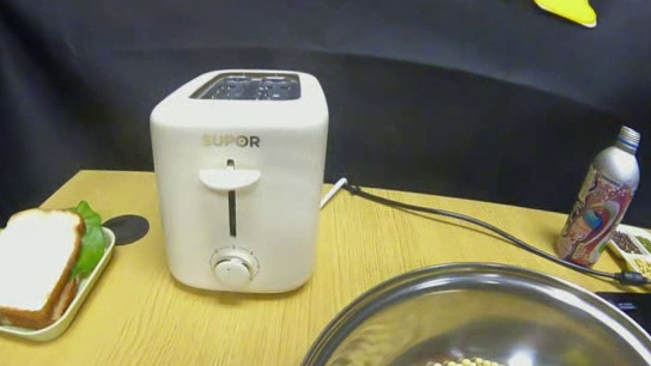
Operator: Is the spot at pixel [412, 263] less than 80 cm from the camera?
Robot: yep
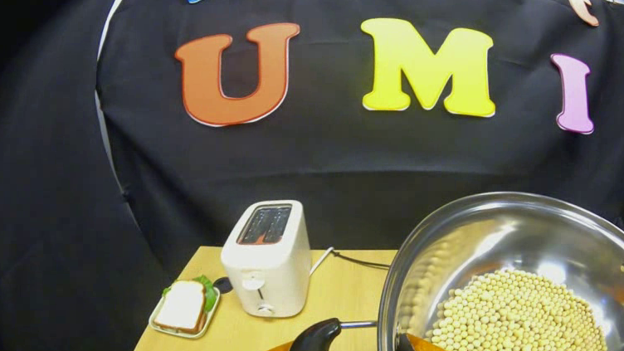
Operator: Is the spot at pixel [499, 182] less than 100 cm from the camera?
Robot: yep
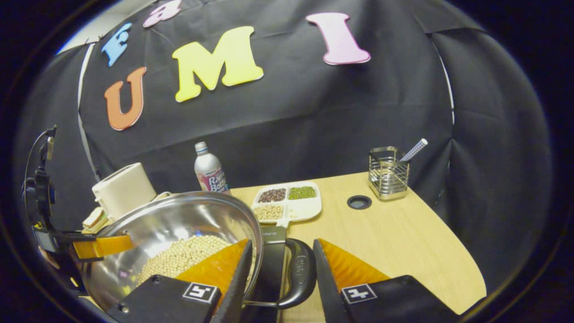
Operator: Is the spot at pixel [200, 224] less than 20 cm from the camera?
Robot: nope
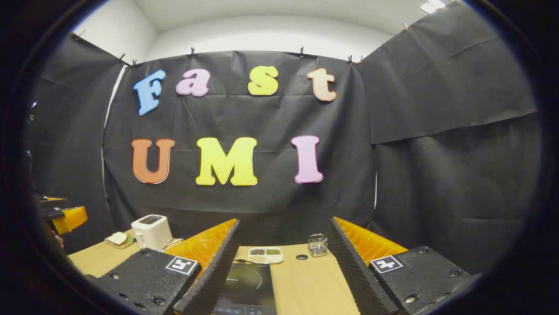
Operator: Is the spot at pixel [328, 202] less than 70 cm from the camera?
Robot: nope
